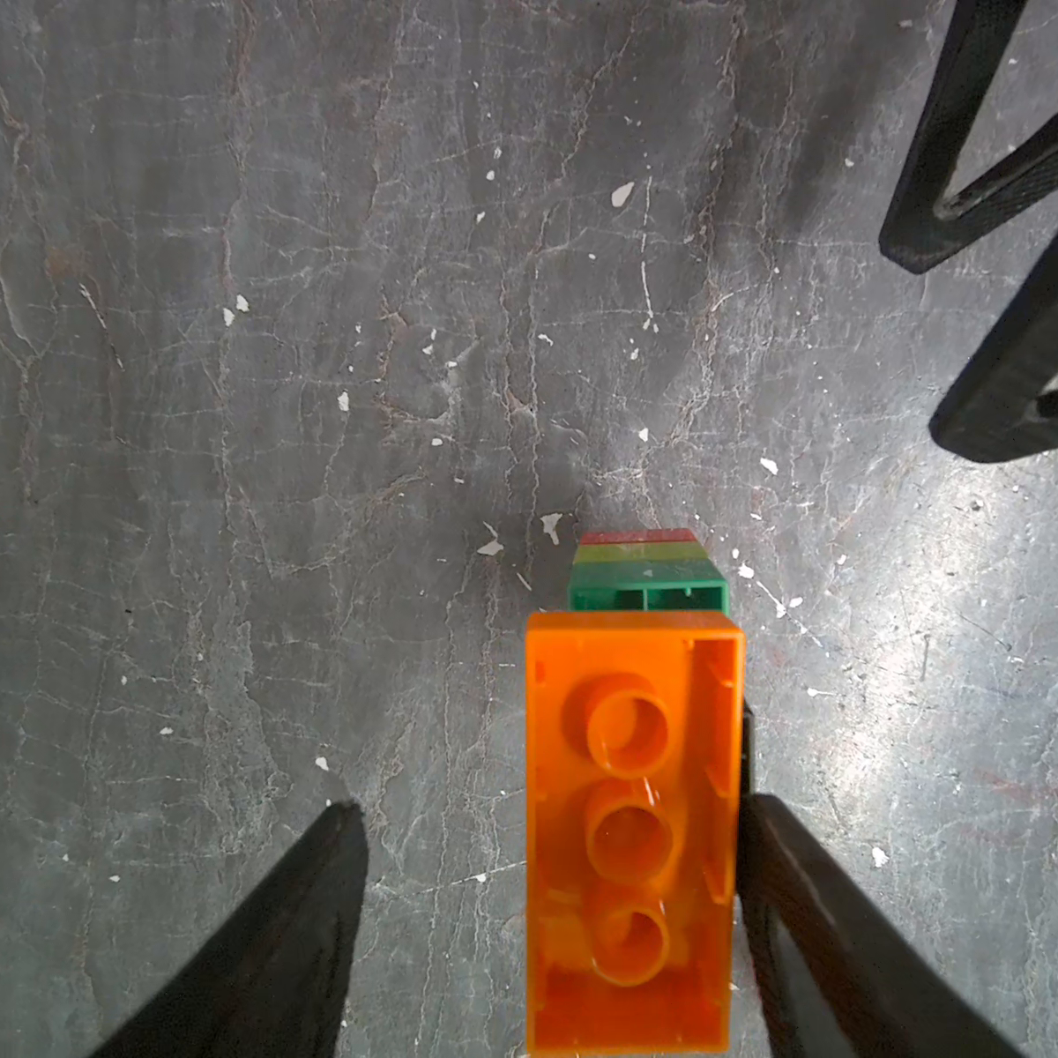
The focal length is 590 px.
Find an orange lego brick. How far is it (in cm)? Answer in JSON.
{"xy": [637, 681], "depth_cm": 8.7}
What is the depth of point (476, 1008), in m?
0.25
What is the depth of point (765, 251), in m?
0.20
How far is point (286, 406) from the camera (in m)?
0.23
